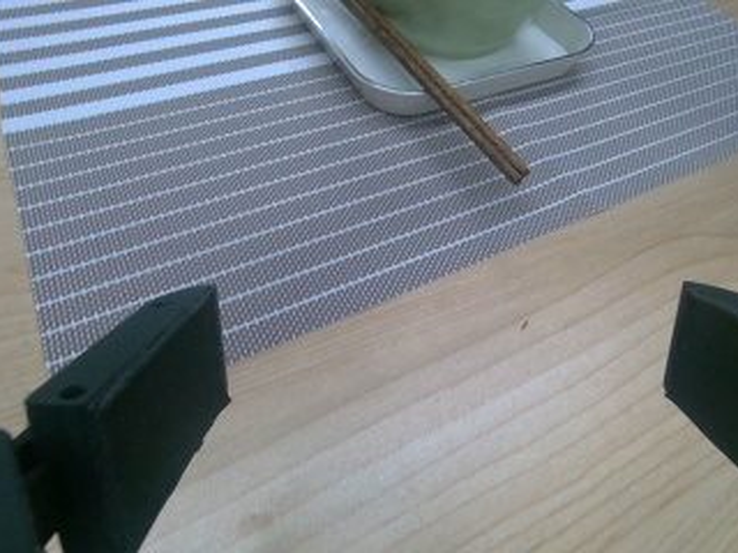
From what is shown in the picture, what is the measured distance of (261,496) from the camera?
152 mm

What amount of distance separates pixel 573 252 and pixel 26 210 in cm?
22.7

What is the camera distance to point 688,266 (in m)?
0.209

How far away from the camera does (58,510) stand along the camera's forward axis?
63 mm

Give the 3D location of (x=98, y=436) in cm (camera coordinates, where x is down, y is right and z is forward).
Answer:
(1.9, -3.2, 6.1)

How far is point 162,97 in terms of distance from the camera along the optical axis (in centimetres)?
25.4

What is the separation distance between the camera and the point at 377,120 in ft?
0.829

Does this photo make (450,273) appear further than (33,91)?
No

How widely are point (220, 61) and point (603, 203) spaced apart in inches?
8.36

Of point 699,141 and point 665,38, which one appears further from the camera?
point 665,38

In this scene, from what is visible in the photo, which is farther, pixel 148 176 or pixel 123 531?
pixel 148 176

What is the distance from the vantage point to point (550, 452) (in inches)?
6.39

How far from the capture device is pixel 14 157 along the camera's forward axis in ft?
0.741

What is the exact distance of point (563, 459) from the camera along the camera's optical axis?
161 millimetres

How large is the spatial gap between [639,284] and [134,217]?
0.210m

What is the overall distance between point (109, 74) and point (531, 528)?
28.2cm

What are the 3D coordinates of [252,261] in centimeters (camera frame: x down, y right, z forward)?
(-0.6, -4.6, 19.9)

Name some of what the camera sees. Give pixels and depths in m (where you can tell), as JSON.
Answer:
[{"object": "single brown wooden chopstick", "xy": [446, 97], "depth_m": 0.229}, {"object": "white tray", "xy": [526, 58]}]
